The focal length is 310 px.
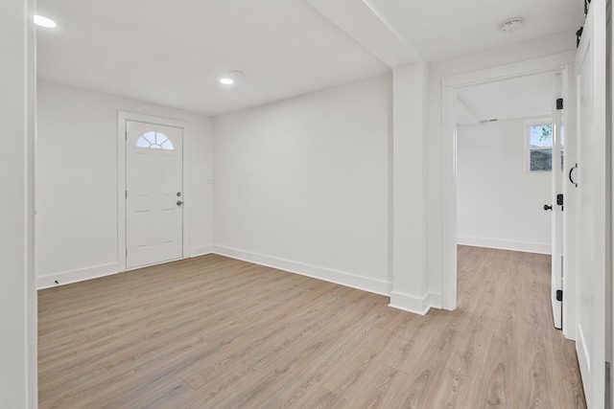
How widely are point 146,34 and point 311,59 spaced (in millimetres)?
1428

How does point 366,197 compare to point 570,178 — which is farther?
point 366,197

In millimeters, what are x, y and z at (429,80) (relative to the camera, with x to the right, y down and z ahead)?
(1185, -1199, 2982)

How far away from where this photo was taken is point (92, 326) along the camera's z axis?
8.68 feet

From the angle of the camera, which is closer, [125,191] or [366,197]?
[366,197]

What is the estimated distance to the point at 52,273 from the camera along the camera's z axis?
366 cm

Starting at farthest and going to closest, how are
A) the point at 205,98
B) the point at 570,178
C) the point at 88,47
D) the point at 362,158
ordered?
the point at 205,98, the point at 362,158, the point at 88,47, the point at 570,178

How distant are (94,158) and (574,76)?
5.07m

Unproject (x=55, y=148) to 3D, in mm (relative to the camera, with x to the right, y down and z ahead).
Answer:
(-2992, -661, 3656)

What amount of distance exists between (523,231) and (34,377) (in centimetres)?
656

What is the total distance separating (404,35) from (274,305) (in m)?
2.67

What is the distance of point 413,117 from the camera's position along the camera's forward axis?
9.51ft

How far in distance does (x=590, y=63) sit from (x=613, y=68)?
0.12 meters

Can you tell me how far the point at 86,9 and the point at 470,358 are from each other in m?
3.63

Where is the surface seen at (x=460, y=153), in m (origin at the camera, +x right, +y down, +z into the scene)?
(3.11, -1.03, 6.21)

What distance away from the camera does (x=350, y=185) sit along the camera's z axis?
364 centimetres

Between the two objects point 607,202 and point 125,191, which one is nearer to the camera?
point 607,202

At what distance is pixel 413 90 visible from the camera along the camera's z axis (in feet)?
9.48

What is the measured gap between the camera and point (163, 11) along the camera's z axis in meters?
2.20

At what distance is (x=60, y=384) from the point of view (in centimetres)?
187

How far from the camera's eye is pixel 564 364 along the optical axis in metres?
2.04

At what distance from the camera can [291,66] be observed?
3.13 meters

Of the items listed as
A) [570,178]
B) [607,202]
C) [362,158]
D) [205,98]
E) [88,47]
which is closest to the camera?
[607,202]
